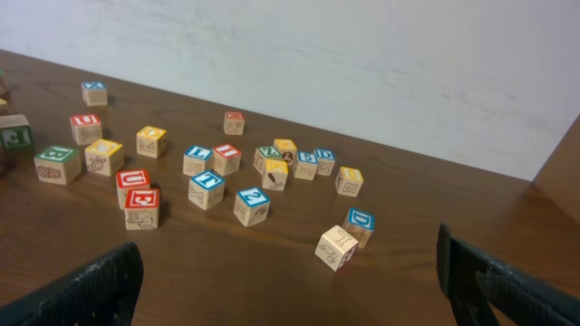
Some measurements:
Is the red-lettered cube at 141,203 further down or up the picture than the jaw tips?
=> Up
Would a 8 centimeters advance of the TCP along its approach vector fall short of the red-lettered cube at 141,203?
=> Yes
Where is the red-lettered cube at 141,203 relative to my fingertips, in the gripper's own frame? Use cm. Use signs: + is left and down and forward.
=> (14.5, 8.7, 17.4)
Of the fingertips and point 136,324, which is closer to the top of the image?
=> The fingertips
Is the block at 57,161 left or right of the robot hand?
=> left
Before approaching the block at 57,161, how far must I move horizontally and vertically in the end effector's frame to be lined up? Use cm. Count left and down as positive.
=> (24.7, 5.8)
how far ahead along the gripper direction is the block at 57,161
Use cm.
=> 21.0
